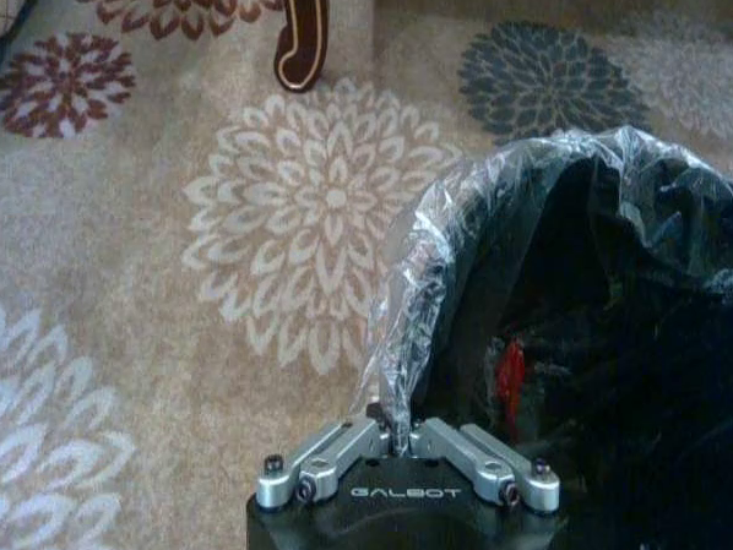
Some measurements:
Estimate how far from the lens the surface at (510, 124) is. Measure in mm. 709 mm
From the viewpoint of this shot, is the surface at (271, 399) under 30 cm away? no
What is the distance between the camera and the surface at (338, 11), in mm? 825 mm
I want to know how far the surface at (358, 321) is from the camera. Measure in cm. 52.4 cm
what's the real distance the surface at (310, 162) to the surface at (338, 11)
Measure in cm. 33.4 cm
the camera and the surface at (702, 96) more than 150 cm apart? no
